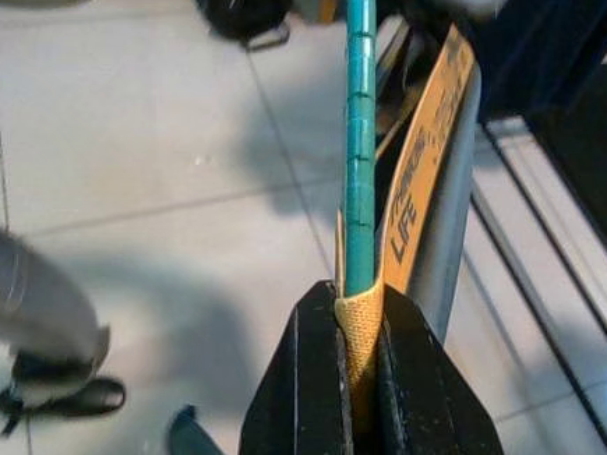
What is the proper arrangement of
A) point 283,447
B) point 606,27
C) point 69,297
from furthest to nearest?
1. point 606,27
2. point 69,297
3. point 283,447

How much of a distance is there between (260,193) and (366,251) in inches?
41.05

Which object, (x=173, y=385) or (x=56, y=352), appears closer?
(x=56, y=352)

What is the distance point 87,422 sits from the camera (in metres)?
0.872

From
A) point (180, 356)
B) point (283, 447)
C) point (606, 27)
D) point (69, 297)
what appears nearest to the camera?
point (283, 447)

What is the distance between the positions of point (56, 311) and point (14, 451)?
434 mm

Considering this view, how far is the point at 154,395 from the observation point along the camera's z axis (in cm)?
89.8

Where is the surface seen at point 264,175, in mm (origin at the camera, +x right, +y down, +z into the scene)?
(-80, -108, 1145)

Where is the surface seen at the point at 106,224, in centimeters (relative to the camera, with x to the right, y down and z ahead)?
(-36.1, -0.8, 102.9)

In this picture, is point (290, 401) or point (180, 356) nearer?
point (290, 401)

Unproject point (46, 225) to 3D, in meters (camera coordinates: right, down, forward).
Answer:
(-0.461, -0.005, 1.008)

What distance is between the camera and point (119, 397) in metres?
0.882

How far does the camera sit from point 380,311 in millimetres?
86

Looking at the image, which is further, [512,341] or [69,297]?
[512,341]

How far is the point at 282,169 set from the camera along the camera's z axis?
45.70 inches

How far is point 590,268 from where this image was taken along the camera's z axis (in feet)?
3.743

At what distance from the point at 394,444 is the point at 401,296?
1.09 inches

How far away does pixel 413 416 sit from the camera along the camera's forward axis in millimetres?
72

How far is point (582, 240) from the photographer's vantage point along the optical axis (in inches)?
46.33

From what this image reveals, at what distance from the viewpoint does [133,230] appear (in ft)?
3.385

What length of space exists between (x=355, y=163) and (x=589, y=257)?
1.215 m

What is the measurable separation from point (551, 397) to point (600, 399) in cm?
8.9

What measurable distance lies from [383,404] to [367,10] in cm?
6.0
